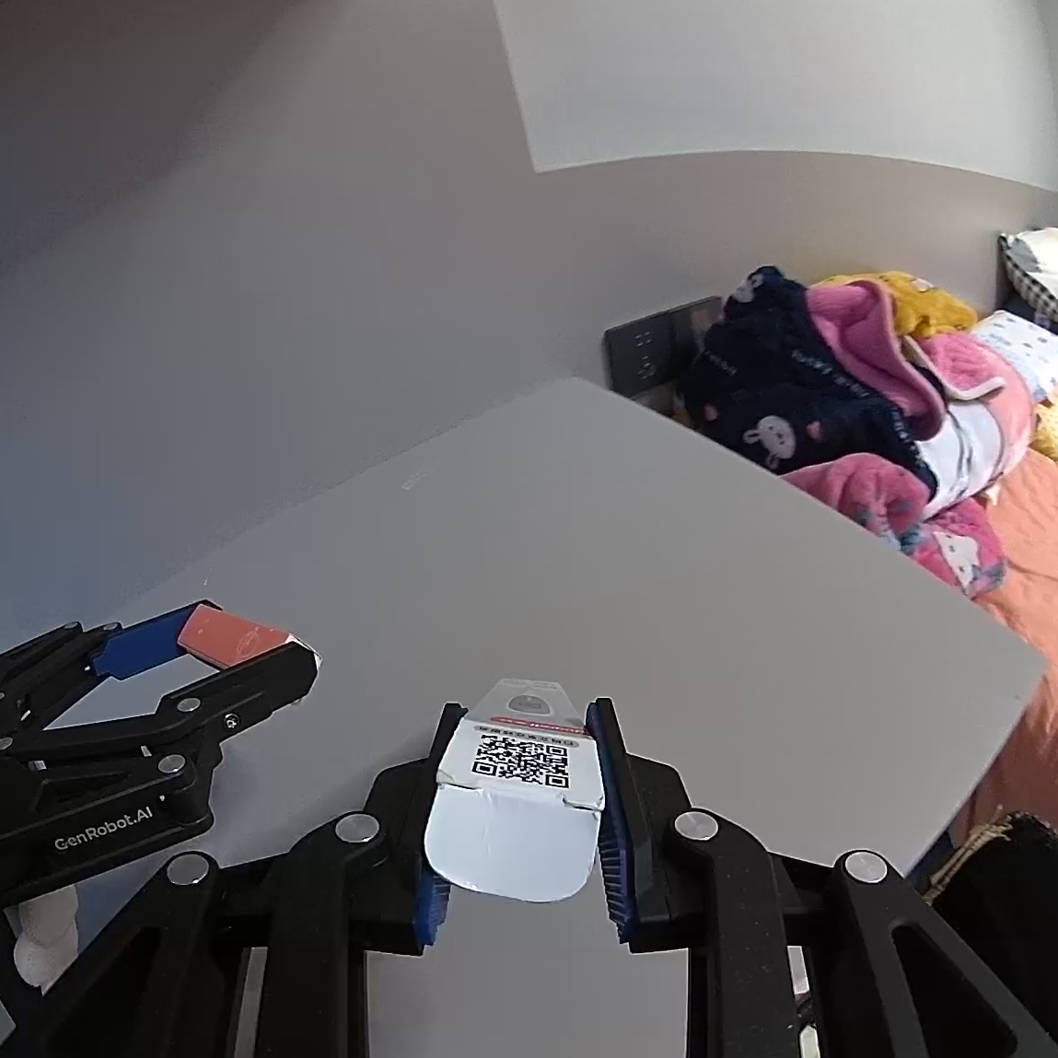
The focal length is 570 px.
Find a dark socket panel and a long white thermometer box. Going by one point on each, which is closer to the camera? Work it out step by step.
Dark socket panel: pixel (657, 348), depth ≈ 57.6 cm
Long white thermometer box: pixel (517, 795), depth ≈ 8.2 cm
Comparison: 8.2 < 57.6
Closer to the camera: long white thermometer box
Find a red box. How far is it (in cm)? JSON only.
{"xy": [227, 631], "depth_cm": 18.3}
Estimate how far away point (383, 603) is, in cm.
36.3
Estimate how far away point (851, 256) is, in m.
0.657
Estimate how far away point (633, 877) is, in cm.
7.0
